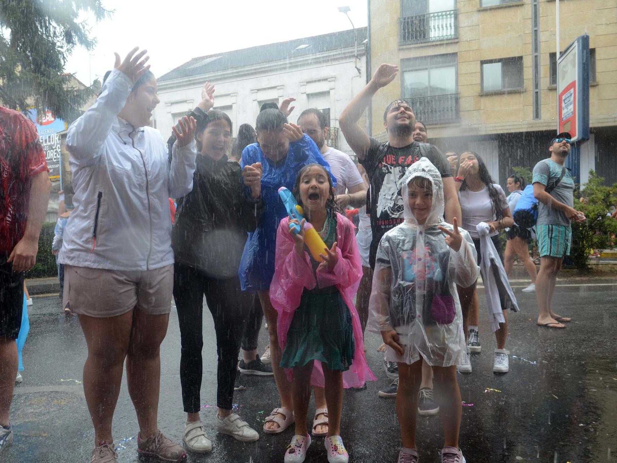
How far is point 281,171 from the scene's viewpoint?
358 cm

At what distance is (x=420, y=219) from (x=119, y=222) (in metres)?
1.59

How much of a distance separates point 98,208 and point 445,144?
19.5m

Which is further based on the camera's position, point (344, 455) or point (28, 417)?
point (28, 417)

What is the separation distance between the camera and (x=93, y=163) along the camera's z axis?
2769 millimetres

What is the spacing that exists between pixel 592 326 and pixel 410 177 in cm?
428

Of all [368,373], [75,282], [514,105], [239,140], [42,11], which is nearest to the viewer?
[75,282]

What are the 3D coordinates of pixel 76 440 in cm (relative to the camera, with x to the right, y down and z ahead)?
(-142, 128, 339)

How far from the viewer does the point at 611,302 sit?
7.52 metres

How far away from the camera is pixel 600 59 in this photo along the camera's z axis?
20352 mm

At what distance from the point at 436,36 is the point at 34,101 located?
14.9 metres

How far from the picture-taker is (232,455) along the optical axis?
10.3 ft

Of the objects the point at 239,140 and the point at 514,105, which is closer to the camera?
the point at 239,140

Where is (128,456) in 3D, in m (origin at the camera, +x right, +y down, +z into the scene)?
(-1.02, 1.27, 3.14)

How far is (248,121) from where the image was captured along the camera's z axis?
24.7 meters

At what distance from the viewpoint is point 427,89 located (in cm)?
2182

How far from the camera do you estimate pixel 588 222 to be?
10.5 meters

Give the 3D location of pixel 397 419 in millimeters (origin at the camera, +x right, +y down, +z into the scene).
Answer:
(585, 1237, 3650)

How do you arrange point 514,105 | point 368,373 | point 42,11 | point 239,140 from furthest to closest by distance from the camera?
point 514,105, point 42,11, point 239,140, point 368,373

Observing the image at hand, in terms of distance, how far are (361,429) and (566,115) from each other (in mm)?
12306

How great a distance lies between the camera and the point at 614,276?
10.2 m

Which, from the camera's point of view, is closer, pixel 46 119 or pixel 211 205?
pixel 211 205

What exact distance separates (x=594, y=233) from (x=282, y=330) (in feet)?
30.2
